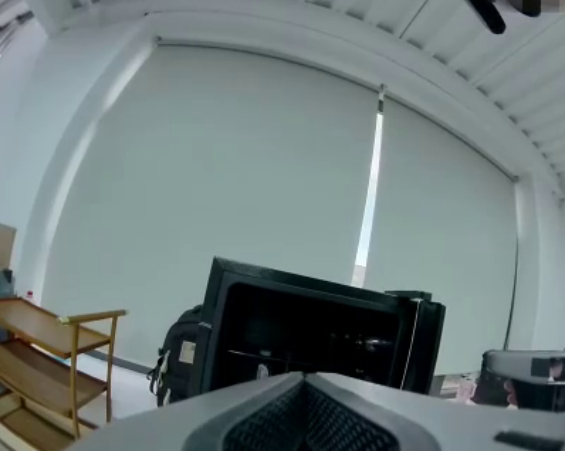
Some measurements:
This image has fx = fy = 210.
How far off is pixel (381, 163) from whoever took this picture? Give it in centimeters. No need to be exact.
134 cm.
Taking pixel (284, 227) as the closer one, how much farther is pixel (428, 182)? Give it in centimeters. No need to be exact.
22 cm.
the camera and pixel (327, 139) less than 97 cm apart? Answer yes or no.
No.
